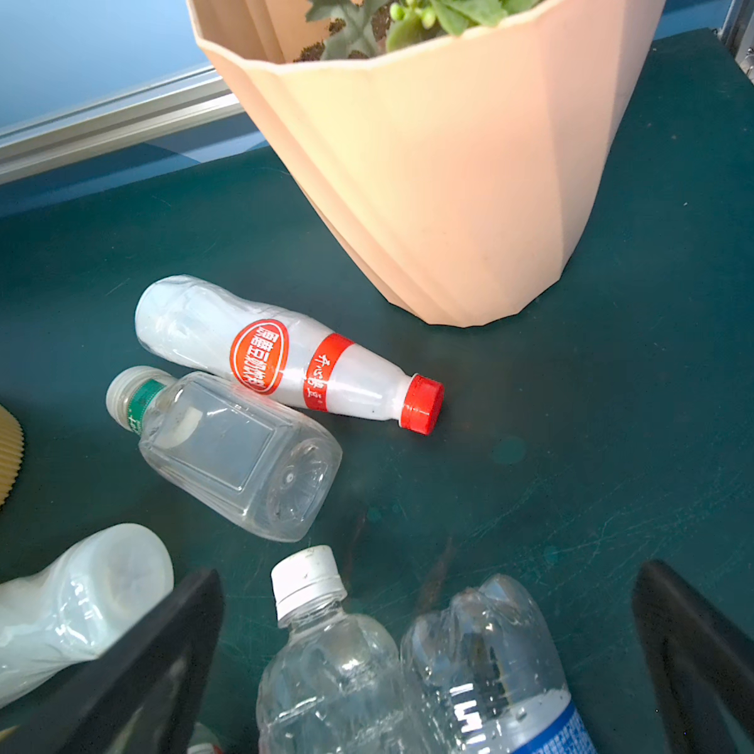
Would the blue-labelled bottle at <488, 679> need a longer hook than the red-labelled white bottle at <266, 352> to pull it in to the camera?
No.
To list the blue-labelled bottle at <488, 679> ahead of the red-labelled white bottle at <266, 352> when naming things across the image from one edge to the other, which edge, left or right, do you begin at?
Right.
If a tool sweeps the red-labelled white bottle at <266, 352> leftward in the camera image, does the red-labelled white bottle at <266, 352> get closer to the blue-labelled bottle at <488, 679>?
No.
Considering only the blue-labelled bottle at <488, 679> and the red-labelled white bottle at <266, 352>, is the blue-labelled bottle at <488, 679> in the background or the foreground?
The foreground.
